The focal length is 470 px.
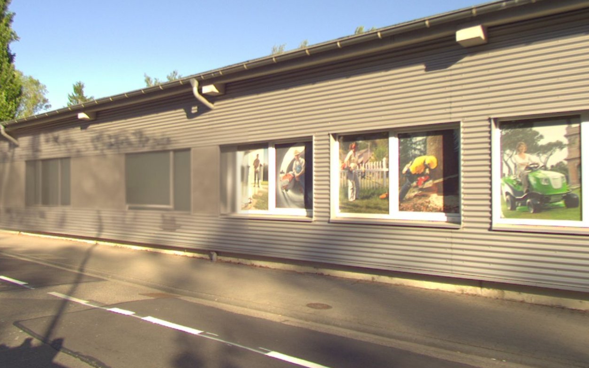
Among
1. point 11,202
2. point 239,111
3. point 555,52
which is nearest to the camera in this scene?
point 555,52

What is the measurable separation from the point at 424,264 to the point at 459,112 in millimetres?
2188

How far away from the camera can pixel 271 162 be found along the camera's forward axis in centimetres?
902

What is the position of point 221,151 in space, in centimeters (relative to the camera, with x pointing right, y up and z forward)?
(-151, 66, 957)

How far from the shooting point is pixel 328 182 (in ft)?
26.7

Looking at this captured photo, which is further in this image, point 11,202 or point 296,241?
point 11,202

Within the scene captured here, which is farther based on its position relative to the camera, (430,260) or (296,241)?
(296,241)

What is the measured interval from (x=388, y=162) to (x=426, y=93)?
118 cm

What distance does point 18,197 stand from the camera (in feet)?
50.1

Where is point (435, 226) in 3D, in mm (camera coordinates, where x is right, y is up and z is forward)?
(2061, -603, 7181)

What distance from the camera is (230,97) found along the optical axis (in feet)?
31.1

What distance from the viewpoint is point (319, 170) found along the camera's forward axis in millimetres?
8205

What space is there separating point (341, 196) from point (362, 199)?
0.40 metres

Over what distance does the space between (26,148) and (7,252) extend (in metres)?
4.22

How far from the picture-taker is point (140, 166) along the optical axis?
11864mm

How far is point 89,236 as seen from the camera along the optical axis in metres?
12.6

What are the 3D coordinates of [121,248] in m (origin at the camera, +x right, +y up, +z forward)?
(-4.53, -1.63, 11.85)

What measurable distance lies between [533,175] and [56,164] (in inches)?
499

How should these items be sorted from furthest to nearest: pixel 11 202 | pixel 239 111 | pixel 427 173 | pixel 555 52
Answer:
1. pixel 11 202
2. pixel 239 111
3. pixel 427 173
4. pixel 555 52

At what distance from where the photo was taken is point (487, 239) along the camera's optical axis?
21.8 ft

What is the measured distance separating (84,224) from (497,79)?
425 inches

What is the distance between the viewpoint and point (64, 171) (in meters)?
14.2
